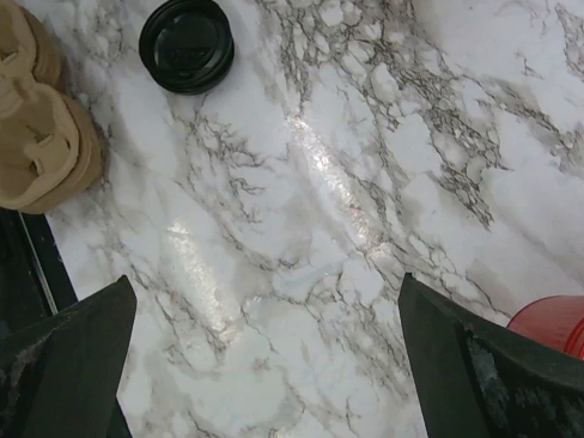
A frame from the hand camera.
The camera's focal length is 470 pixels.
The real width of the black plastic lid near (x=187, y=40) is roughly 3.5 in.
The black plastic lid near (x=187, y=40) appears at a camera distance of 18.2 in.
